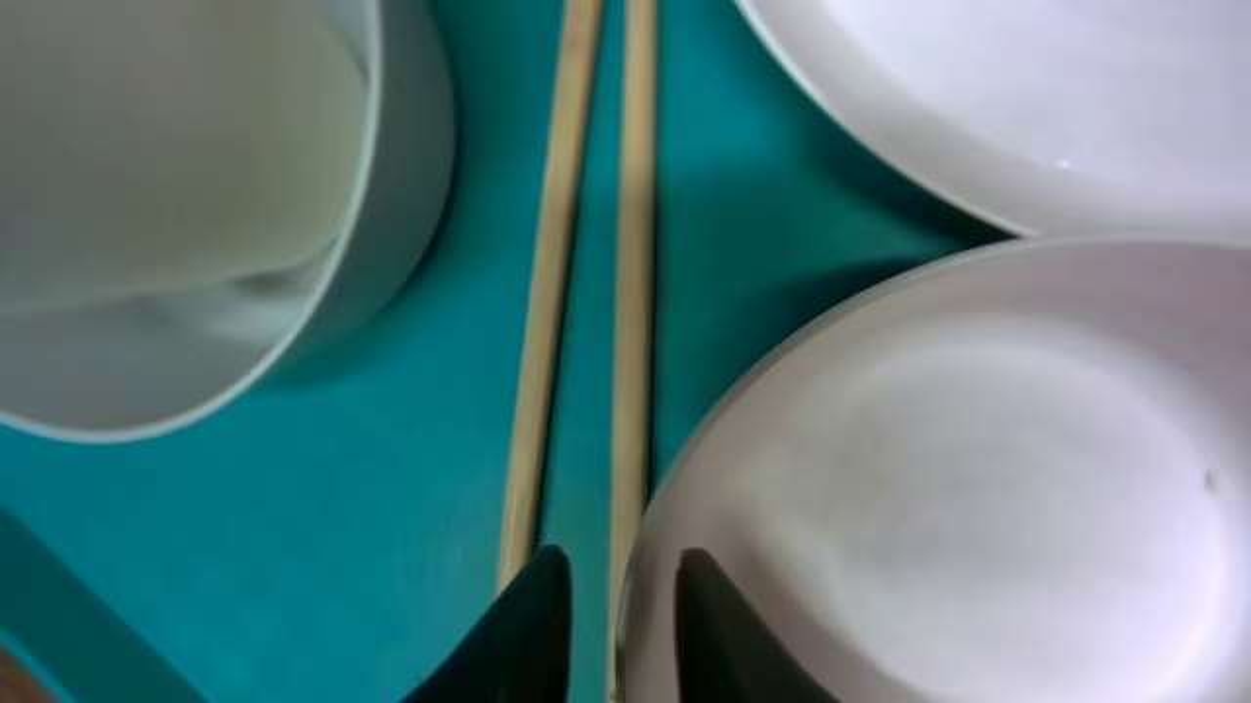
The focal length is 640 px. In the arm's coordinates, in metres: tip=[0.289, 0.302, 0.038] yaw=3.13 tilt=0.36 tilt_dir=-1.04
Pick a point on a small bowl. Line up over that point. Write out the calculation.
Small bowl: pixel (120, 370)
Going straight down, the gripper lands at: (643, 521)
Offset right in the image ~ -0.099 m
Offset up in the image ~ 0.027 m
Image right, in the arm's axes = (cos(yaw), sin(yaw)) = (cos(3.13), sin(3.13)) = (-1.000, 0.012)
Image up, in the arm's axes = (-sin(yaw), cos(yaw)) = (-0.012, -1.000)
Move = offset right * image right + offset up * image up = -0.099 * (-1.000, 0.012) + 0.027 * (-0.012, -1.000) = (0.099, -0.028) m
New position = tip + move = (0.289, 0.302) + (0.099, -0.028) = (0.388, 0.274) m
Distance to move = sqrt(0.099**2 + (-0.028)**2) = 0.103 m
Lined up before the move (within 0.02 m)? 0.103 >= 0.02, so no
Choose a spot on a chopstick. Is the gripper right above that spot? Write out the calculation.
Chopstick: pixel (583, 36)
Going straight down, the gripper lands at: (643, 521)
Offset right in the image ~ -0.015 m
Offset up in the image ~ 0.092 m
Image right, in the arm's axes = (cos(yaw), sin(yaw)) = (cos(3.13), sin(3.13)) = (-1.000, 0.012)
Image up, in the arm's axes = (-sin(yaw), cos(yaw)) = (-0.012, -1.000)
Move = offset right * image right + offset up * image up = -0.015 * (-1.000, 0.012) + 0.092 * (-0.012, -1.000) = (0.014, -0.092) m
New position = tip + move = (0.289, 0.302) + (0.014, -0.092) = (0.303, 0.210) m
Distance to move = sqrt(0.014**2 + (-0.092)**2) = 0.093 m
Lined up (within 0.02 m)? 0.093 >= 0.02, so no
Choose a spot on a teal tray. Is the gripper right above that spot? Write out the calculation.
Teal tray: pixel (262, 547)
Going straight down, the gripper lands at: (643, 521)
Offset right in the image ~ -0.102 m
Offset up in the image ~ -0.024 m
Image right, in the arm's axes = (cos(yaw), sin(yaw)) = (cos(3.13), sin(3.13)) = (-1.000, 0.012)
Image up, in the arm's axes = (-sin(yaw), cos(yaw)) = (-0.012, -1.000)
Move = offset right * image right + offset up * image up = -0.102 * (-1.000, 0.012) + (-0.024) * (-0.012, -1.000) = (0.102, 0.023) m
New position = tip + move = (0.289, 0.302) + (0.102, 0.023) = (0.391, 0.325) m
Distance to move = sqrt(0.102**2 + 0.023**2) = 0.105 m
Lined up (within 0.02 m)? 0.105 >= 0.02, so no
